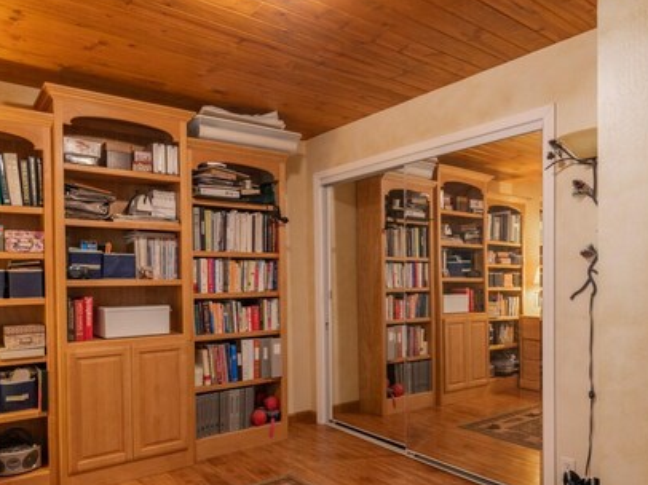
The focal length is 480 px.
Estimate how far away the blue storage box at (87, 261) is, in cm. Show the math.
Opposite edges: (67, 262), (102, 262)
Actual size ≈ 20.9 cm
Apparent size = 102 - 67 = 35 px
Distance from the camera = focal length * actual size / apparent size = 480 * 20.9 / 35 = 286.6 cm
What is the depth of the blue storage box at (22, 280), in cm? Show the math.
Opposite edges: (6, 282), (44, 282)
Actual size ≈ 21.0 cm
Apparent size = 44 - 6 = 38 px
Distance from the camera = focal length * actual size / apparent size = 480 * 21.0 / 38 = 265.3 cm
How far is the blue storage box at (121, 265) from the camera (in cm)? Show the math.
Opposite edges: (101, 265), (136, 265)
Actual size ≈ 21.4 cm
Apparent size = 136 - 101 = 35 px
Distance from the camera = focal length * actual size / apparent size = 480 * 21.4 / 35 = 293.5 cm
